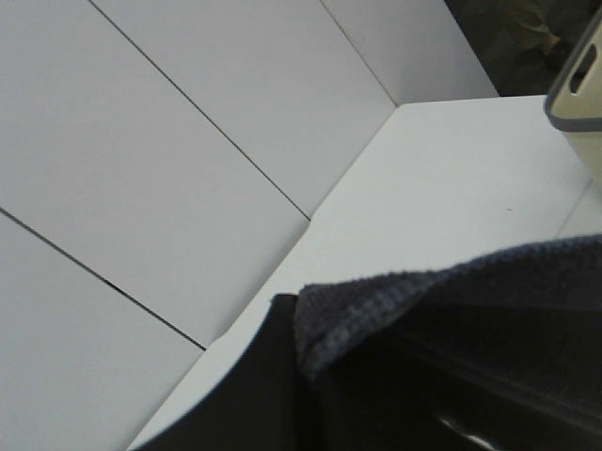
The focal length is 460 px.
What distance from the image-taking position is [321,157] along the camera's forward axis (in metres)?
1.183

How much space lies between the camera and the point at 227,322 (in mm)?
1099

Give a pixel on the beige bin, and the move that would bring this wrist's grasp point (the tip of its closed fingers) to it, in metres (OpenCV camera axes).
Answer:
[576, 85], offset (0.359, -0.188, 0.487)

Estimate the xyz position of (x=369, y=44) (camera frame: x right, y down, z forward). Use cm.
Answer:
(18.2, -41.8, 121.4)

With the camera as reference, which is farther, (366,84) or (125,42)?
(366,84)

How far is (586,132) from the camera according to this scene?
53.5 centimetres

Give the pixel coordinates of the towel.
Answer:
(451, 291)

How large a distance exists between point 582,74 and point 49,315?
3.172 ft

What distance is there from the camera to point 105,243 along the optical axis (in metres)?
0.930

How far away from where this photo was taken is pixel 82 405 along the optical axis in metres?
0.944

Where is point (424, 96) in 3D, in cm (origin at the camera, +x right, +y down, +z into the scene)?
(36.2, -31.4, 134.5)

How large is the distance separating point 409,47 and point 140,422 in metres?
1.149

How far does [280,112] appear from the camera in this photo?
110.2 centimetres

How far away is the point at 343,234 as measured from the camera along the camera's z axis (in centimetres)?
105.6

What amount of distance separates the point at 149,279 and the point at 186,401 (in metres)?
0.274

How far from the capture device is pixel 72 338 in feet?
3.013

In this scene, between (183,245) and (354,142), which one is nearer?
(183,245)

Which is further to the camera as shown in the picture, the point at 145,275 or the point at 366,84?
the point at 366,84

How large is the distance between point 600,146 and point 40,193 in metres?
0.877
